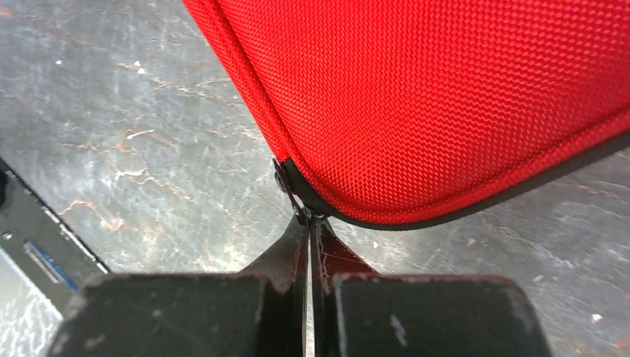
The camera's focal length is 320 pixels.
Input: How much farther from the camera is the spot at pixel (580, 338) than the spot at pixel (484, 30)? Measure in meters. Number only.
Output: 0.082
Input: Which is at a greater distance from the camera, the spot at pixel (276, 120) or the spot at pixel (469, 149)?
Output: spot at pixel (276, 120)
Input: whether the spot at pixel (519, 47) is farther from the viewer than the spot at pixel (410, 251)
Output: No
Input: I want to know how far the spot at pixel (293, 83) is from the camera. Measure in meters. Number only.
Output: 0.116
